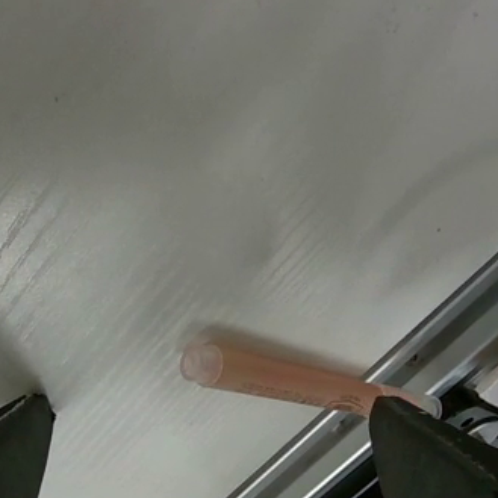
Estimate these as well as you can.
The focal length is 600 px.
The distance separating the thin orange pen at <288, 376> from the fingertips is 0.034 m.
